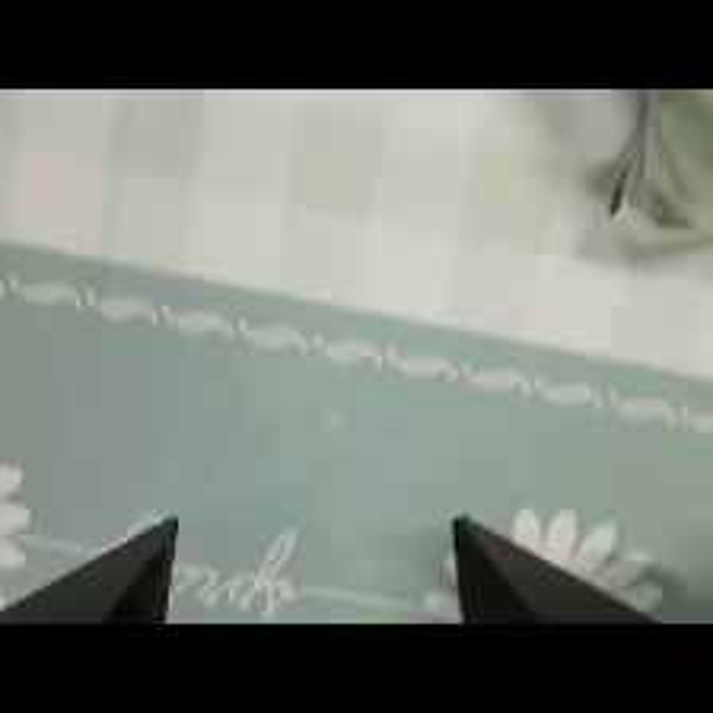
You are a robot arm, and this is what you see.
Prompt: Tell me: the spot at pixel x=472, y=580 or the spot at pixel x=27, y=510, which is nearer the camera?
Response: the spot at pixel x=472, y=580

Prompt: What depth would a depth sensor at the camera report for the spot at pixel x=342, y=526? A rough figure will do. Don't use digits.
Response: thirty-six centimetres

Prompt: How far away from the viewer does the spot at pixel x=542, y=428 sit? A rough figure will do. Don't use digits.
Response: thirty-six centimetres

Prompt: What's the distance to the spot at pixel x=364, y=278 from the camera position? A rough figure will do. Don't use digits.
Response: thirty-four centimetres

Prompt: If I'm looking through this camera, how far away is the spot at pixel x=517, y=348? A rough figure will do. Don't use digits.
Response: thirty-five centimetres

